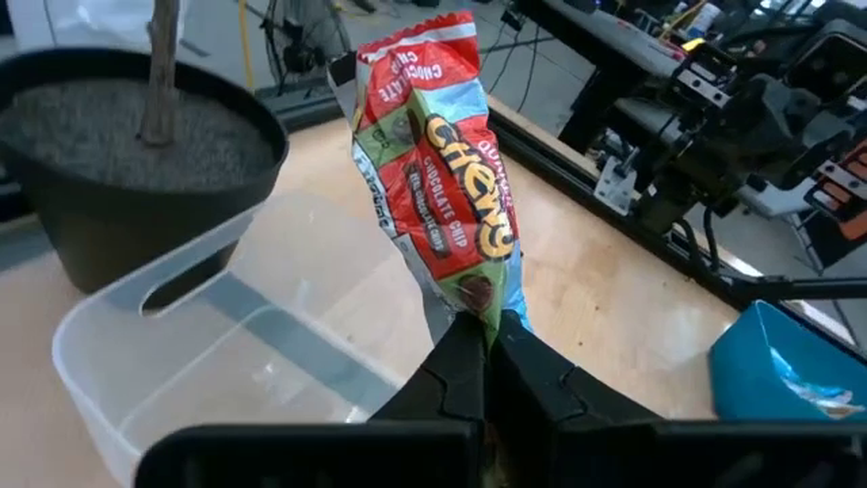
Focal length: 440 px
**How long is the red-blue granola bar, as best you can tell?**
Approximately 63 millimetres.

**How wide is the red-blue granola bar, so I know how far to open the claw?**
Approximately 30 millimetres.

